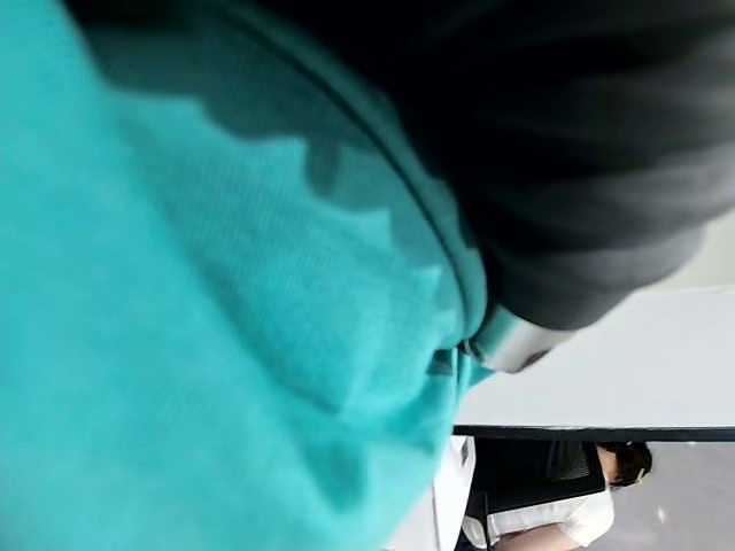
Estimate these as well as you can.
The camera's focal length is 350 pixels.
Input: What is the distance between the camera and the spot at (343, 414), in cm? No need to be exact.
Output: About 8 cm.
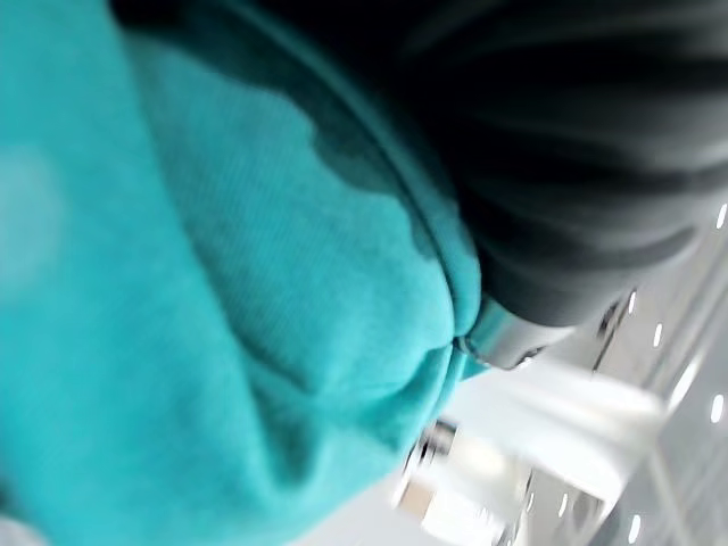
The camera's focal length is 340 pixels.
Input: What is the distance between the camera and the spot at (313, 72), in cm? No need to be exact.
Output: About 6 cm.
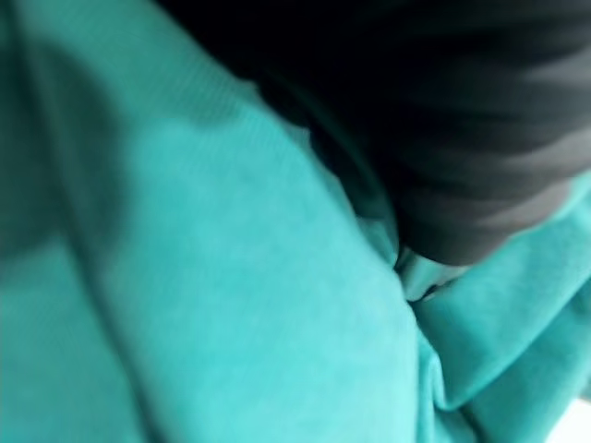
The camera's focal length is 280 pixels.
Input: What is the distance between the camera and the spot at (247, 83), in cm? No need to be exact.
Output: About 7 cm.
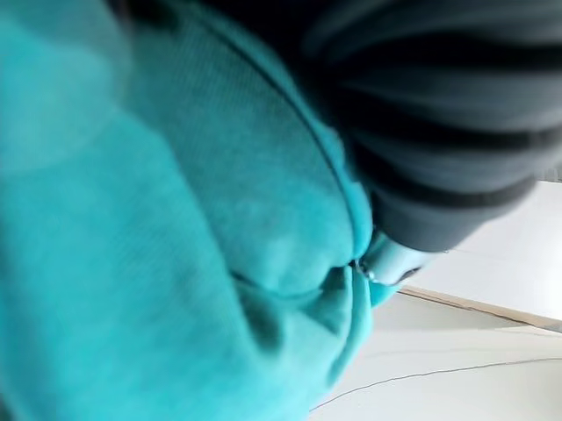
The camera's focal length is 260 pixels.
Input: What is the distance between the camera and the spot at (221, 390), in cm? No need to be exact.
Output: About 9 cm.
